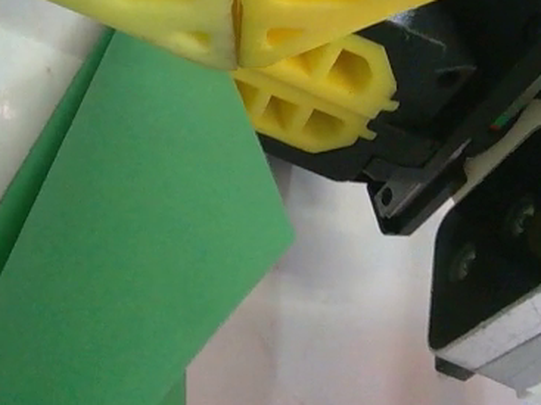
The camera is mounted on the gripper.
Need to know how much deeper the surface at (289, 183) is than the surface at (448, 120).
around 0.049 m
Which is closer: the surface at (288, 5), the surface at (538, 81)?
the surface at (288, 5)
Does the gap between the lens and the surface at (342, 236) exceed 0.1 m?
yes
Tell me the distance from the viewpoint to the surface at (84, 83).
around 0.131 m
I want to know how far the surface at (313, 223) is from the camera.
around 0.212 m
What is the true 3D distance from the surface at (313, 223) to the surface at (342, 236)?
around 0.024 m
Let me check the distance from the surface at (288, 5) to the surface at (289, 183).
around 0.131 m
